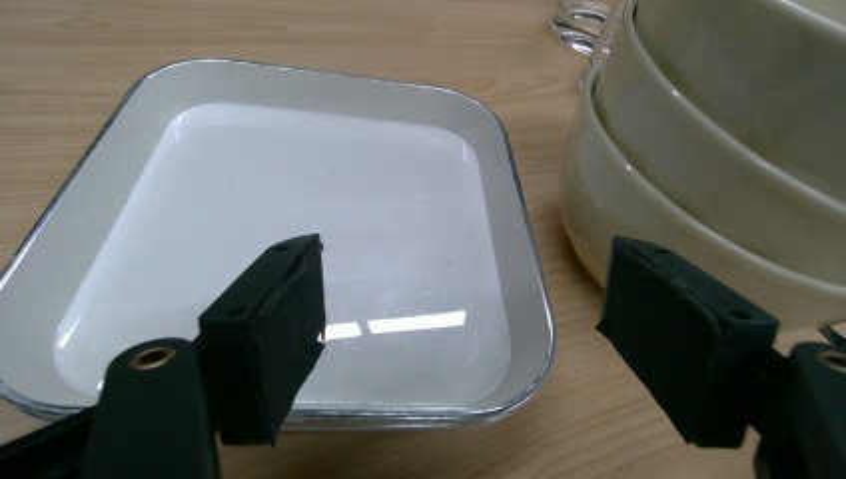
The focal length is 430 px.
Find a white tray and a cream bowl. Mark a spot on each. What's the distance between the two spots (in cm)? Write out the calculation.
White tray: at (248, 154), depth ~ 18.0 cm
Cream bowl: at (611, 202), depth ~ 13.6 cm
Offset in the image plane ~ 13.4 cm
Depth offset = 18.0 - 13.6 = 4.4 cm
Total distance = sqrt(offset in the image plane**2 + depth offset**2) = sqrt(13.4**2 + 4.4**2) = 14.1 cm
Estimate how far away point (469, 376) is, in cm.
13.8
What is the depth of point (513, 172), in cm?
17.4
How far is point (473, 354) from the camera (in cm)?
14.3
